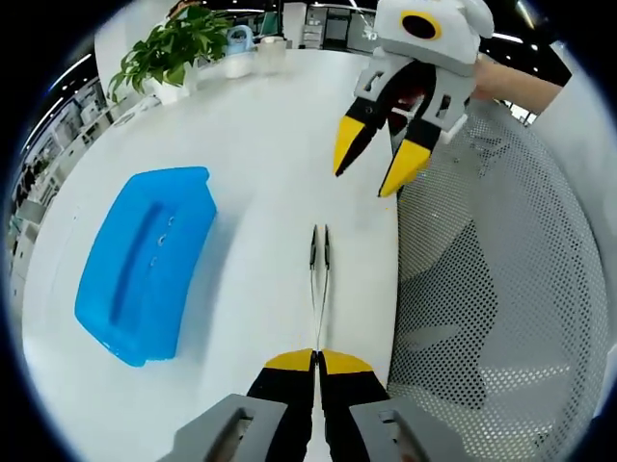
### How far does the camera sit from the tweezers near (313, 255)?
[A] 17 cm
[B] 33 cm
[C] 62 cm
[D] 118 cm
A

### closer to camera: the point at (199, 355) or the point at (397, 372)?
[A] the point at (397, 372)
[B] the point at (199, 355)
B

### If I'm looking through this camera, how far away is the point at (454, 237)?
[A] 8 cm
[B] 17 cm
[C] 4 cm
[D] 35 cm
B

